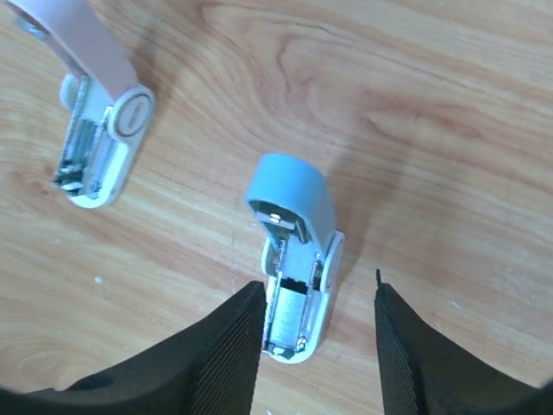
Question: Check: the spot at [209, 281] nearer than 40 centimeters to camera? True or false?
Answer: true

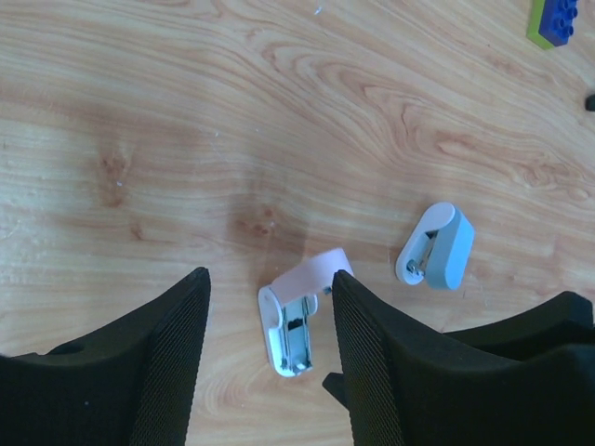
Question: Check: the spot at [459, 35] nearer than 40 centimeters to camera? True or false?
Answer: true

